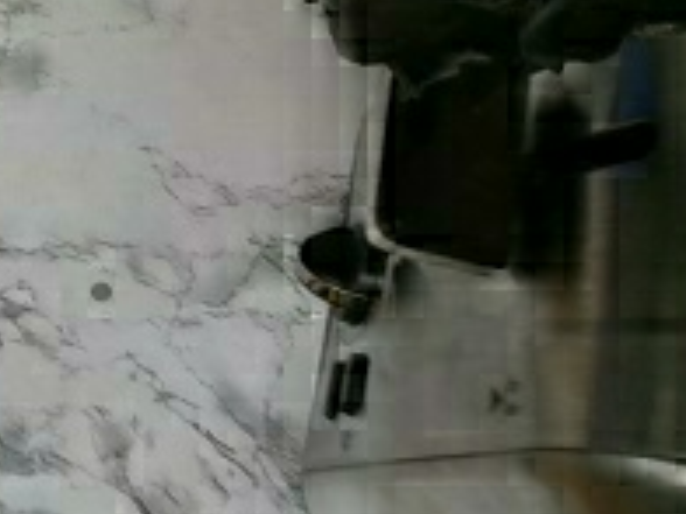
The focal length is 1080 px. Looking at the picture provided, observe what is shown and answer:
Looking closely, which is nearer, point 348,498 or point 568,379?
point 568,379

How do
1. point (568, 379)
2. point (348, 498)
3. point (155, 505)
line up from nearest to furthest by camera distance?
1. point (568, 379)
2. point (348, 498)
3. point (155, 505)

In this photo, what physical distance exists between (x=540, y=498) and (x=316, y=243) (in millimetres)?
113

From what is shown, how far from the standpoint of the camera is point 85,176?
32.8cm

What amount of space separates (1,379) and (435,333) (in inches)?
5.55

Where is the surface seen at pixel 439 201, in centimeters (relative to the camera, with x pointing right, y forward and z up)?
(1.7, 19.9, 1.0)

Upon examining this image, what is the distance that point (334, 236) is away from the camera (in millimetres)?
286

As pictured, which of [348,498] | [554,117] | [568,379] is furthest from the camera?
[348,498]

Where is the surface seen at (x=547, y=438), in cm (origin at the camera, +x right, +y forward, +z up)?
(3.5, 18.7, -3.1)

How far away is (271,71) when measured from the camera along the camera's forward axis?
354mm

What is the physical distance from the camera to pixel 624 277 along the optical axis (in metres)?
0.186

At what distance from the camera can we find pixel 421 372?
23.7 centimetres

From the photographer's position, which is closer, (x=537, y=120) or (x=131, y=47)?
(x=537, y=120)

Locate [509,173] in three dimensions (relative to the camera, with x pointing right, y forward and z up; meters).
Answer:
(0.031, 0.203, 0.015)

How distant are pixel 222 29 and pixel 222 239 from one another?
7.0 centimetres

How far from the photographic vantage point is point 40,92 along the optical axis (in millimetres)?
330

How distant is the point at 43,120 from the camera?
32.8cm

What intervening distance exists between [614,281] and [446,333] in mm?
50

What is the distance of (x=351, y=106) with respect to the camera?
36.0 cm

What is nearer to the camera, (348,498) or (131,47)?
(348,498)

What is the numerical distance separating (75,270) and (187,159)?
0.166 feet

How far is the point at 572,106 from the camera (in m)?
0.205

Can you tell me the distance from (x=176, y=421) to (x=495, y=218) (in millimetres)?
151
